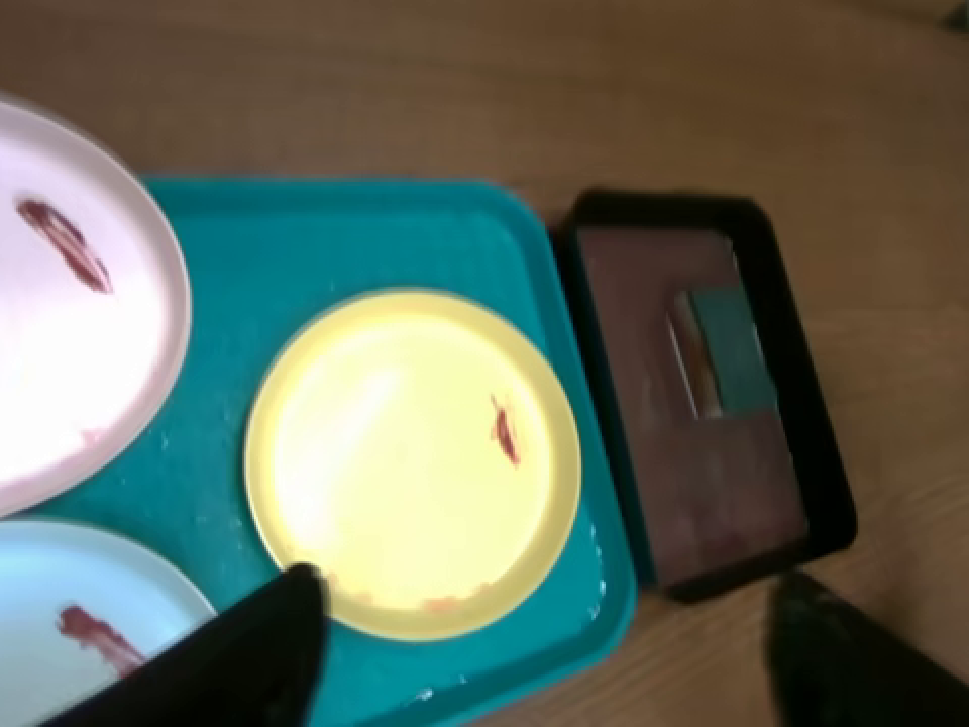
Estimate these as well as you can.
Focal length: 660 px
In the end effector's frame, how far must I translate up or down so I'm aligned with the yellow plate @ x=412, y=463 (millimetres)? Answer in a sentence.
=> The TCP, moving up or down in the gripper's frame to center on the yellow plate @ x=412, y=463, needs to go 138 millimetres down.
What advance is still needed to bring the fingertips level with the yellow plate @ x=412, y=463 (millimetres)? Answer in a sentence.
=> Counting only the direction the gripper points, the yellow plate @ x=412, y=463 is ahead of the jaw tips by 235 millimetres.
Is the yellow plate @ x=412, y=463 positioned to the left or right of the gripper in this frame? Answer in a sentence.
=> Compared with the jaws, the yellow plate @ x=412, y=463 is off to the left.
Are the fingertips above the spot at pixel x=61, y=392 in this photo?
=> No.
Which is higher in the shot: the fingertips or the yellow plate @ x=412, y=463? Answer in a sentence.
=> The yellow plate @ x=412, y=463 is higher in the shot.
